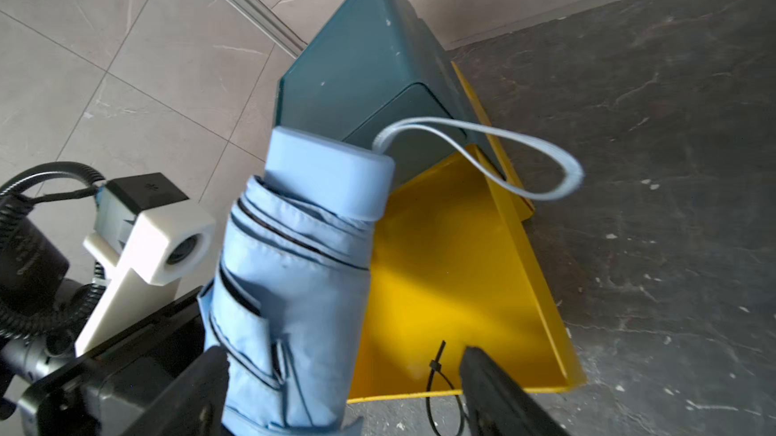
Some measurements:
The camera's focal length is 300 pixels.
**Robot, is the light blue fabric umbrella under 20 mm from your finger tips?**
nope

